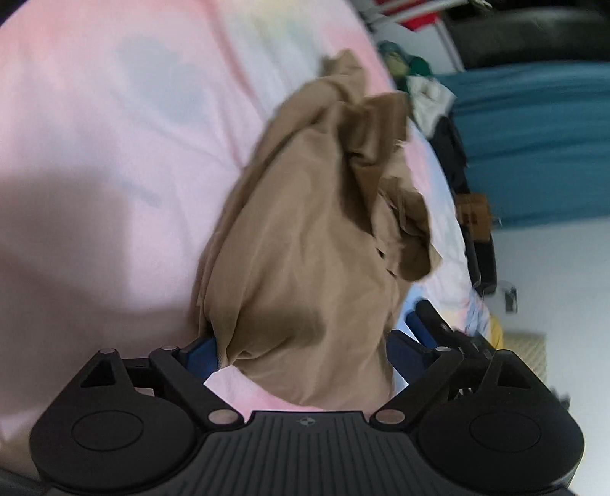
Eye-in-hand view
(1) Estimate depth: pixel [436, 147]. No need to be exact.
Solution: roughly 117 centimeters
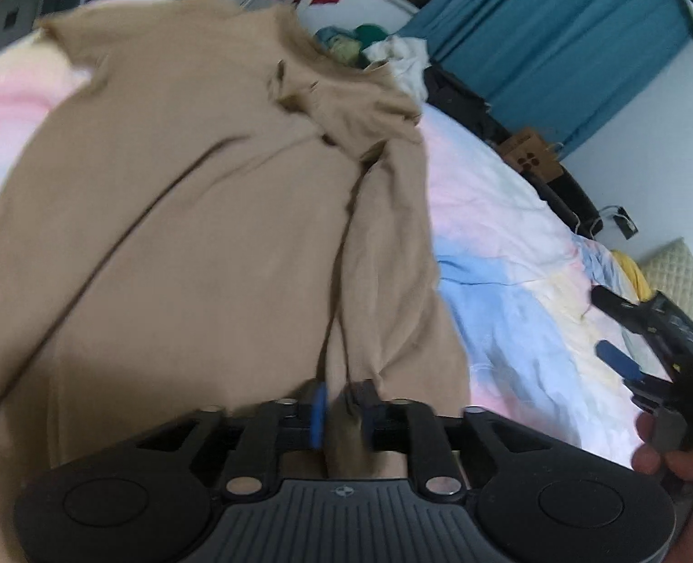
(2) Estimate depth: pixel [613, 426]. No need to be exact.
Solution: roughly 40 centimeters
